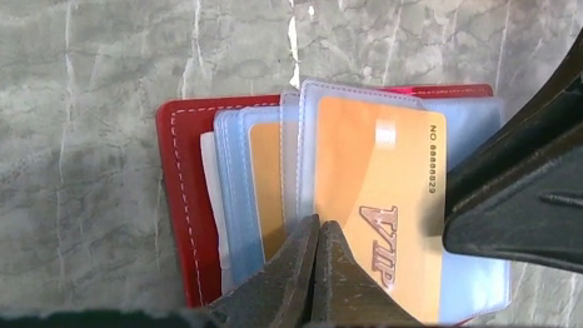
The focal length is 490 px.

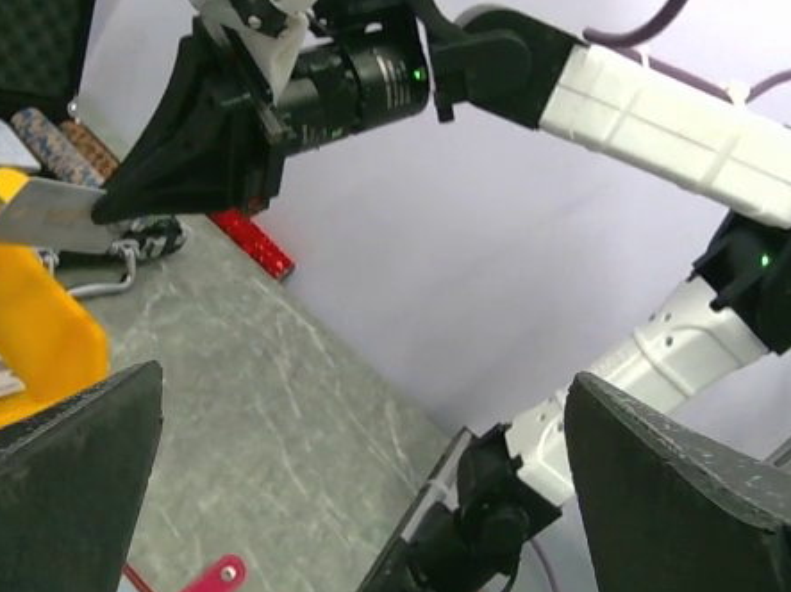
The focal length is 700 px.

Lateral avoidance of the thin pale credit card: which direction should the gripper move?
right
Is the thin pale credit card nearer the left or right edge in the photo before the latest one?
right
